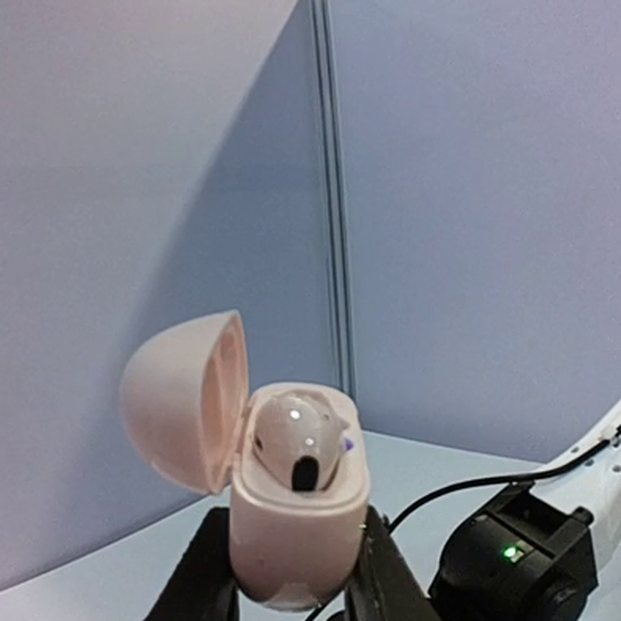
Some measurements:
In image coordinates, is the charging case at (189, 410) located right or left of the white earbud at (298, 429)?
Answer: Left.
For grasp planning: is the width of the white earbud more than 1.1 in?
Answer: No.
